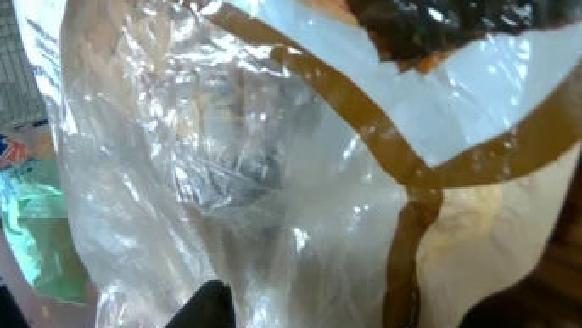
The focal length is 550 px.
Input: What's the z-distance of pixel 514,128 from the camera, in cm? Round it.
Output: 6 cm
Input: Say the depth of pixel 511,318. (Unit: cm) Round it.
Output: 8 cm
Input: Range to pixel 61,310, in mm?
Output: 438 mm
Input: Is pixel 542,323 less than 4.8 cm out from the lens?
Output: no
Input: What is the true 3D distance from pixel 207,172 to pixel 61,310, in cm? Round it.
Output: 38 cm
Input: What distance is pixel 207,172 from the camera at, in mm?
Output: 103 mm
